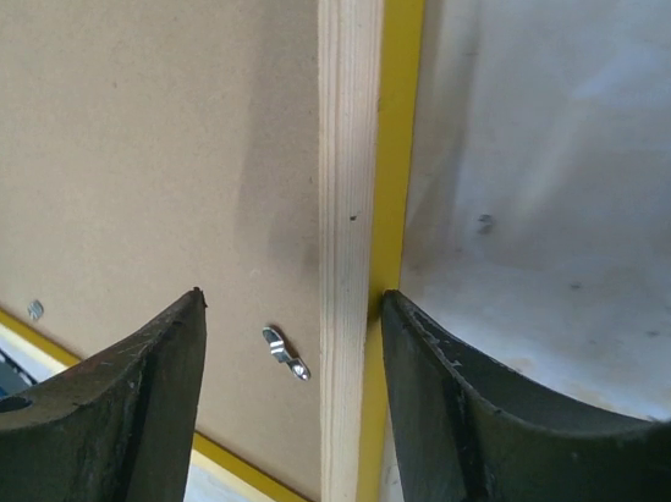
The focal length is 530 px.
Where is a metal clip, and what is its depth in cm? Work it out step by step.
Position in the image: (284, 353)
Opposite edges: (264, 327), (305, 381)
Apparent size = sqrt((305 - 264)^2 + (381 - 327)^2) = 68 px
Actual size: about 2.6 cm
Depth = focal length * actual size / apparent size = 530 * 2.6 / 68 = 20.3 cm
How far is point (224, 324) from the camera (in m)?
0.21
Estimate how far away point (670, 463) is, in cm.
3.8
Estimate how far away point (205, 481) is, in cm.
30.5
